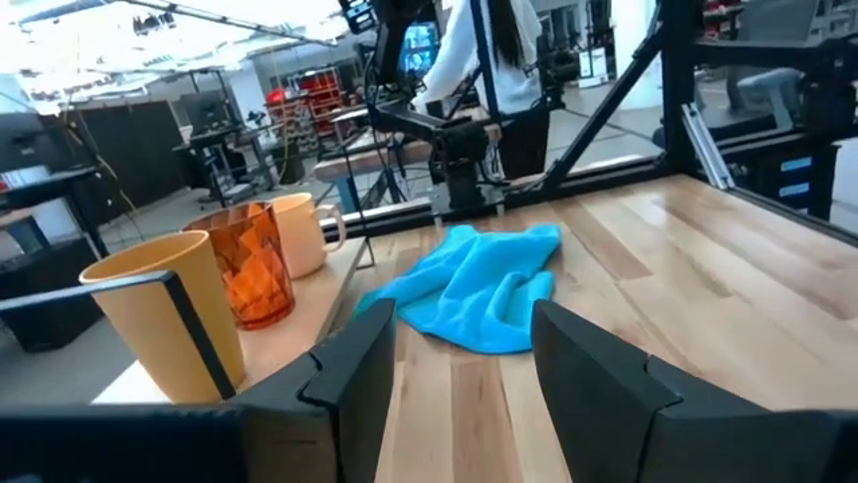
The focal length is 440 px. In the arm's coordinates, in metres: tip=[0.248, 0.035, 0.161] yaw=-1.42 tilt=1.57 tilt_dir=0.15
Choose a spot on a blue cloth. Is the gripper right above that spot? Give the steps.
Blue cloth: at (469, 290)
Spot straight below the gripper: below the picture
Error right in the picture ≈ -0.007 m
Error up in the picture ≈ 0.339 m
Picture right, in the arm's axes = (cos(yaw), sin(yaw)) = (cos(-1.42), sin(-1.42)) = (0.150, -0.989)
Picture up, in the arm's axes = (-sin(yaw), cos(yaw)) = (0.989, 0.150)
Move = error right × picture right + error up × picture up = -0.007 × (0.150, -0.989) + 0.339 × (0.989, 0.150) = (0.334, 0.058) m
New position = tip + move = (0.248, 0.035) + (0.334, 0.058) = (0.582, 0.093) m
Distance to move = √(0.334² + 0.058²) = 0.339 m
Lined up (within 0.02 m)? 0.339 ≥ 0.02, so no
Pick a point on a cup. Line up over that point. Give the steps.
Cup: at (239, 227)
Spot straight below the gripper: below the picture
Error right in the picture ≈ -0.203 m
Error up in the picture ≈ 0.292 m
Picture right, in the arm's axes = (cos(yaw), sin(yaw)) = (cos(-1.42), sin(-1.42)) = (0.150, -0.989)
Picture up, in the arm's axes = (-sin(yaw), cos(yaw)) = (0.989, 0.150)
Move = error right × picture right + error up × picture up = -0.203 × (0.150, -0.989) + 0.292 × (0.989, 0.150) = (0.258, 0.245) m
New position = tip + move = (0.248, 0.035) + (0.258, 0.245) = (0.506, 0.280) m
Distance to move = √(0.258² + 0.245²) = 0.356 m
Already lined up (within 0.02 m)? 0.356 ≥ 0.02, so no
